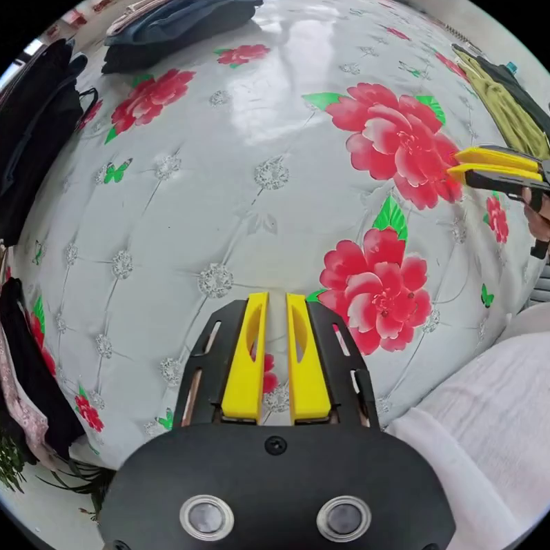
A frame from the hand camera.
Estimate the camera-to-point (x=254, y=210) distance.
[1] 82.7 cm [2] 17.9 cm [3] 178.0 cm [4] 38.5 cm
[2]

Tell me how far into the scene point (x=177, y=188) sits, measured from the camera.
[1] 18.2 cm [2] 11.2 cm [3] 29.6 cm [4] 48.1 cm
[1]

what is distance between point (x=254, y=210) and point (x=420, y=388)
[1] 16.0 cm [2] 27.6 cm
[2]

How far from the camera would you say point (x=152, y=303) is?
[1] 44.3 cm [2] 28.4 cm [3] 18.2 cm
[3]

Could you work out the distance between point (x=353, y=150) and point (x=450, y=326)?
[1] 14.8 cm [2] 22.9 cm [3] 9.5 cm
[2]

